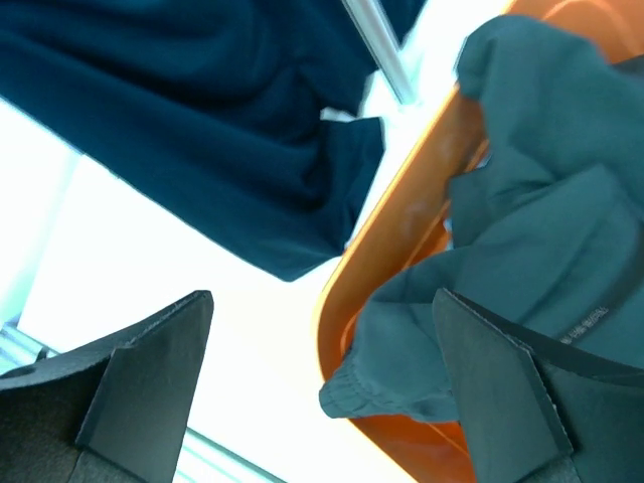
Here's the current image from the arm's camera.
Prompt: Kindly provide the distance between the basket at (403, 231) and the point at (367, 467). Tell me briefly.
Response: I get 25.3 cm.

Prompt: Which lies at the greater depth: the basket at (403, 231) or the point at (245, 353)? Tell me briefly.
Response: The point at (245, 353) is more distant.

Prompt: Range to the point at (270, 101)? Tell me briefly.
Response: Approximately 37.7 cm.

